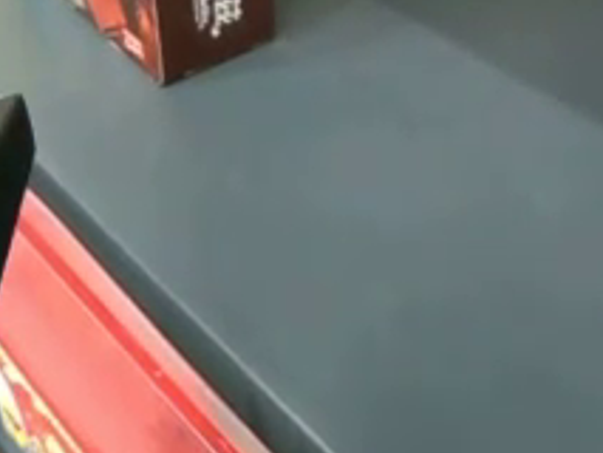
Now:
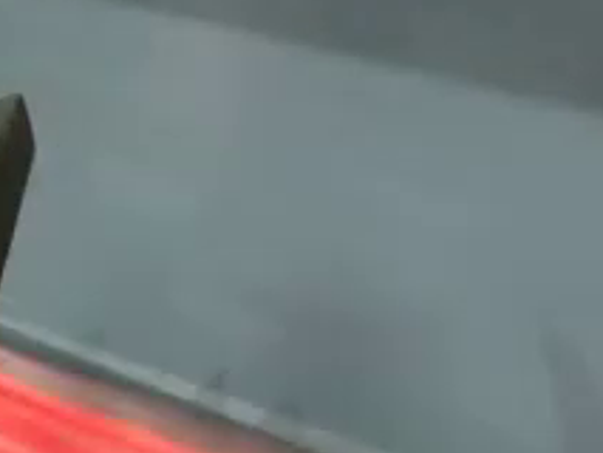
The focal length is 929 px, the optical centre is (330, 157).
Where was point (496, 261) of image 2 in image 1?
out of view
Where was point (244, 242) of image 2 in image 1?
out of view
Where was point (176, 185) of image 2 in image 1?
out of view
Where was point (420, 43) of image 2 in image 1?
out of view
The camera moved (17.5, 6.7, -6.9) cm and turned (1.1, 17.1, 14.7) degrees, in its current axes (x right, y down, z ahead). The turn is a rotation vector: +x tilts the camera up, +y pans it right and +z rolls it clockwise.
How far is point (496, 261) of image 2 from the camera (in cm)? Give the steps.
In image 1: out of view, so can't triangulate
Depth ≈ 22.9 cm
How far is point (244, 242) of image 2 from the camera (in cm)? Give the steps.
In image 1: out of view, so can't triangulate
Depth ≈ 23.3 cm
